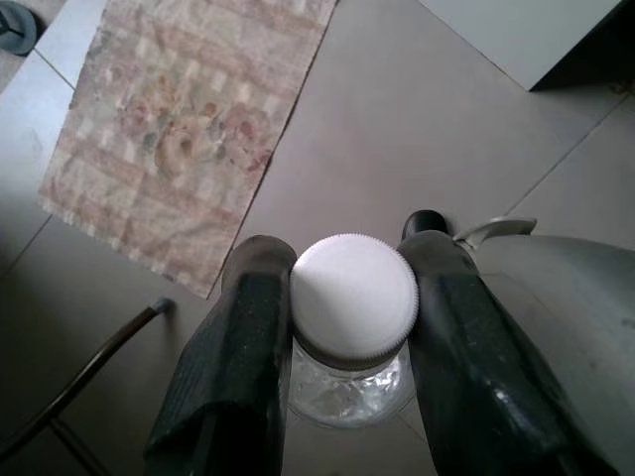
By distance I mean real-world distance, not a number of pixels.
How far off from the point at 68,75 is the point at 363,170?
22.78 inches

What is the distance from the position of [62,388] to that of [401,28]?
90.2 centimetres

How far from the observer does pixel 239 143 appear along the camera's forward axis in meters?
0.676

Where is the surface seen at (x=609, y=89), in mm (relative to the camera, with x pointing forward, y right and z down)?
(572, 418, -213)

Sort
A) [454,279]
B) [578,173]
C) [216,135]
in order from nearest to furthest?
[454,279] < [578,173] < [216,135]

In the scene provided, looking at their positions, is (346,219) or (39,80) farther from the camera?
(39,80)

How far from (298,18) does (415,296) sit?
68.3 centimetres

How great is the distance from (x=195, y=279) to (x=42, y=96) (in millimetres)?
461

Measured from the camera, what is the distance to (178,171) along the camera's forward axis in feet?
2.296

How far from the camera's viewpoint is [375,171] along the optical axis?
0.637 m

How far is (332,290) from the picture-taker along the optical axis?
0.080m

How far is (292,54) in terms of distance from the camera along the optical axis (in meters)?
0.654

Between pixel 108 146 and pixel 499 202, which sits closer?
pixel 499 202

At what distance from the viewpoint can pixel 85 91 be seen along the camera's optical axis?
0.730m

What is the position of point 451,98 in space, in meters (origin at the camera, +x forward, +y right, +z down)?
(0.610, 0.202, -0.213)

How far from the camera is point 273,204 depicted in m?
0.671

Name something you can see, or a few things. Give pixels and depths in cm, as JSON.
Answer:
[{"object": "tiled floor", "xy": [417, 129], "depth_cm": 62.2}, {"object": "patterned mat", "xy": [189, 129], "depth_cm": 69.2}]

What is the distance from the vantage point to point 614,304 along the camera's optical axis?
14.1 cm
